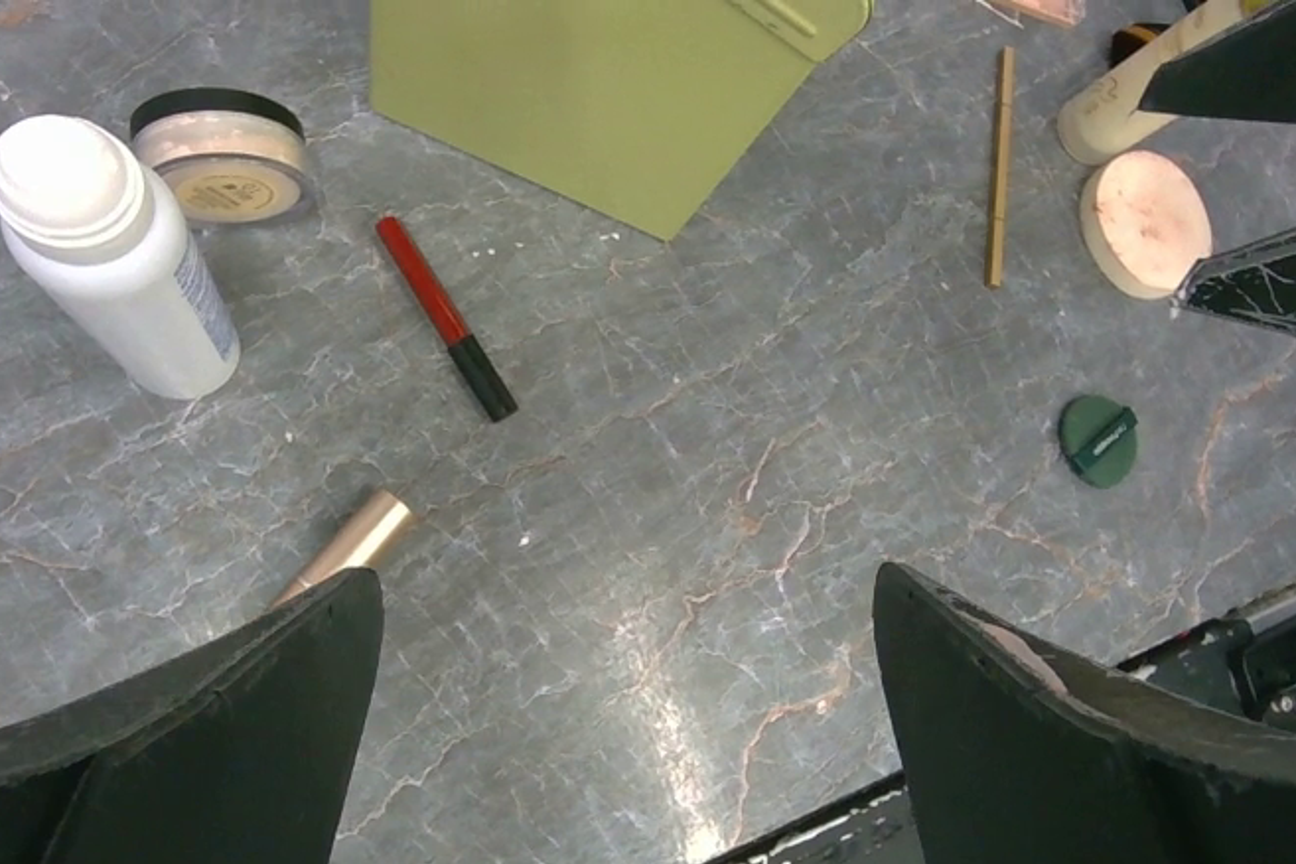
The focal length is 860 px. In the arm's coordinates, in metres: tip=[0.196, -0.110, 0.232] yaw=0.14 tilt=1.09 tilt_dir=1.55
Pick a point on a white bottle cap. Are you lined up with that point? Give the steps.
White bottle cap: at (66, 178)
Going straight down, the gripper lands at: (477, 613)
Gap right in the picture ~ -0.118 m
Gap up in the picture ~ 0.099 m
Picture right, in the arm's axes = (cos(yaw), sin(yaw)) = (cos(0.14), sin(0.14)) = (0.990, 0.140)
Picture up, in the arm's axes = (-sin(yaw), cos(yaw)) = (-0.140, 0.990)
Move = gap right * picture right + gap up * picture up = -0.118 * (0.990, 0.140) + 0.099 * (-0.140, 0.990) = (-0.131, 0.081) m
Goal = tip + move = (0.196, -0.110) + (-0.131, 0.081) = (0.065, -0.029) m
Length of the move = sqrt((-0.131)**2 + 0.081**2) = 0.154 m
Lined up (within 0.02 m)? 0.154 >= 0.02, so no
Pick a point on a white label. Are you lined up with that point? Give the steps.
White label: at (194, 277)
Going straight down, the gripper lands at: (477, 613)
Gap right in the picture ~ -0.101 m
Gap up in the picture ~ 0.100 m
Picture right, in the arm's axes = (cos(yaw), sin(yaw)) = (cos(0.14), sin(0.14)) = (0.990, 0.140)
Picture up, in the arm's axes = (-sin(yaw), cos(yaw)) = (-0.140, 0.990)
Move = gap right * picture right + gap up * picture up = -0.101 * (0.990, 0.140) + 0.100 * (-0.140, 0.990) = (-0.114, 0.085) m
Goal = tip + move = (0.196, -0.110) + (-0.114, 0.085) = (0.082, -0.025) m
Length of the move = sqrt((-0.114)**2 + 0.085**2) = 0.142 m
Lined up (within 0.02 m)? 0.142 >= 0.02, so no
